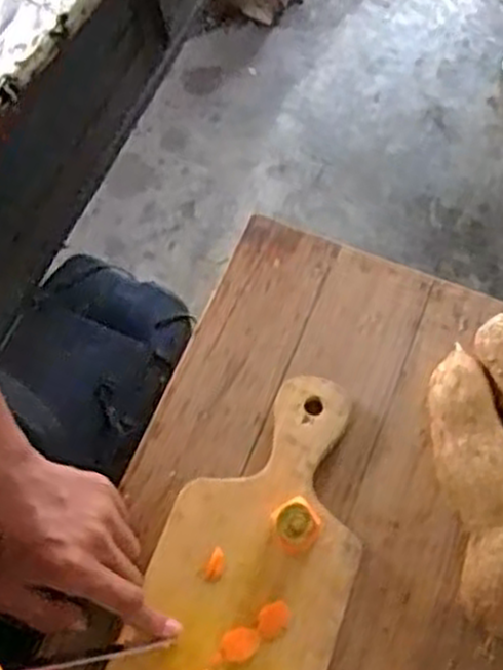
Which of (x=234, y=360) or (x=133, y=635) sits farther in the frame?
(x=234, y=360)

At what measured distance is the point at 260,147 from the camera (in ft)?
5.37

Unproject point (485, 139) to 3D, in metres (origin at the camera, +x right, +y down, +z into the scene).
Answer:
(0.485, -0.406, 1.661)

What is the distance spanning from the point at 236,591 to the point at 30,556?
0.14 metres

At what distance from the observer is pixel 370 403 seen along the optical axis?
644 mm

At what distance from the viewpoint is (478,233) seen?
1.57 metres

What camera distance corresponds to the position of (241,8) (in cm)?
177.1

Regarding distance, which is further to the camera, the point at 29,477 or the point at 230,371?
the point at 230,371

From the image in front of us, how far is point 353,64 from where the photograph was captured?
1.75 meters

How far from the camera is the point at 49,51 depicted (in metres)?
0.80

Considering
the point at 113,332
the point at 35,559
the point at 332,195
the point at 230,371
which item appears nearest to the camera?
the point at 35,559

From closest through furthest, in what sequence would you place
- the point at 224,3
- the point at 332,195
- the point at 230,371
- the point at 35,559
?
the point at 35,559, the point at 230,371, the point at 332,195, the point at 224,3

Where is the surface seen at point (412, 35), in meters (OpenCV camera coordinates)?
(0.350, -0.650, 1.754)

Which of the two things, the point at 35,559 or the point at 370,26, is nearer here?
the point at 35,559

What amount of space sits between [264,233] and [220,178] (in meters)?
0.94

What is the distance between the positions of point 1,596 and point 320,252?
1.182 feet

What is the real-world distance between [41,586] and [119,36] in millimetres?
889

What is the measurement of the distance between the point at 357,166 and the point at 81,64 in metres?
0.61

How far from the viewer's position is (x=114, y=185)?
5.302 ft

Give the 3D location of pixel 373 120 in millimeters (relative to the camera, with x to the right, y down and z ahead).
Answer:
(251, -440, 1664)

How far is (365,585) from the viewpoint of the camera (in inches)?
23.32

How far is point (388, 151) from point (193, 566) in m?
1.20

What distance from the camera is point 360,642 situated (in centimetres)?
57.5
